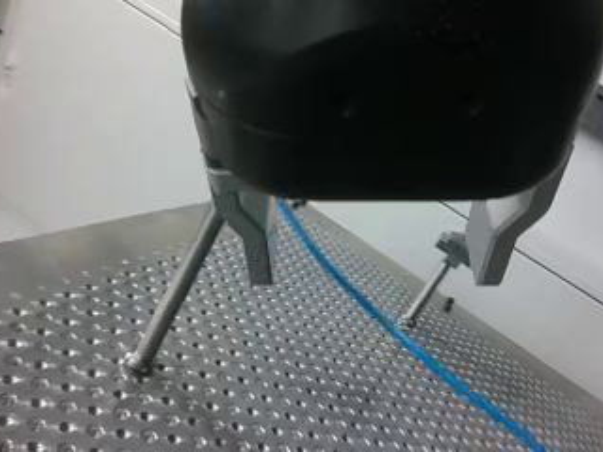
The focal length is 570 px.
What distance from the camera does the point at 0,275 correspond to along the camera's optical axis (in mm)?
368

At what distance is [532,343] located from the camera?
3.772 ft

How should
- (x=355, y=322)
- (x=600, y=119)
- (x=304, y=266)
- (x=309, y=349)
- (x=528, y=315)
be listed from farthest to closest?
(x=600, y=119)
(x=528, y=315)
(x=304, y=266)
(x=355, y=322)
(x=309, y=349)

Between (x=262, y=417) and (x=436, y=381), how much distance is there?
223 mm

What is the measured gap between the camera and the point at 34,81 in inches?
61.05

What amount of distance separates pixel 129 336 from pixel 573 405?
52.7cm

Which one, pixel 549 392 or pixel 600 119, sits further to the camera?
pixel 600 119

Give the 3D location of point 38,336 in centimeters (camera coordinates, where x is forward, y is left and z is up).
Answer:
(33.9, 15.1, -6.4)

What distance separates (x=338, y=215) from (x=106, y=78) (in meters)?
0.680

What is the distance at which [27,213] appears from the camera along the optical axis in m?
1.646

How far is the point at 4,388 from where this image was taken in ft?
0.966

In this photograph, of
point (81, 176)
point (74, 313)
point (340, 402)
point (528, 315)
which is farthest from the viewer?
point (81, 176)

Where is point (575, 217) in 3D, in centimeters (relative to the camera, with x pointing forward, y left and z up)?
(132.4, -64.7, 2.0)

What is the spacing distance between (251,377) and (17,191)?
57.63 inches

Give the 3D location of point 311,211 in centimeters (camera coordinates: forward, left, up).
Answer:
(79.0, -1.4, 1.9)

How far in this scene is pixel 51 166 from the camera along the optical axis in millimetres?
1582

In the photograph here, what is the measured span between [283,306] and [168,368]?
16.0 cm

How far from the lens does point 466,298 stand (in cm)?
118.9

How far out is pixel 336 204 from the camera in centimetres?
127.9

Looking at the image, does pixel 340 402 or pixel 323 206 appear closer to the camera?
pixel 340 402

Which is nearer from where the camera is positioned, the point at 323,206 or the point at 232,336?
the point at 232,336

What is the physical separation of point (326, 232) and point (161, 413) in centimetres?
44.2

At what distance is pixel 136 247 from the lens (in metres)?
0.479
